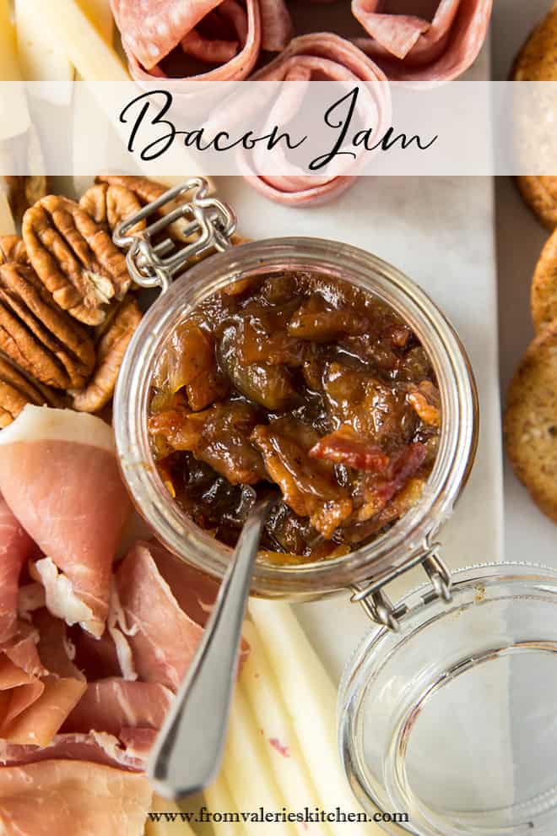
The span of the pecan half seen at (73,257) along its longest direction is 3.5 centimeters.
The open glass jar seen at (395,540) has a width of 8.5 centimeters.
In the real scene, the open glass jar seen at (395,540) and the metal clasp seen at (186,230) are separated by 9.8 centimeters, point to point.
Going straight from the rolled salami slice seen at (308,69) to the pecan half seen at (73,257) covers 8.0 centimeters.
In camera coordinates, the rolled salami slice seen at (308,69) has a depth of 35.9 centimeters.
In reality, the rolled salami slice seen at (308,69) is 3.7 centimeters wide.
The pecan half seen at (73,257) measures 2.1 centimeters across.
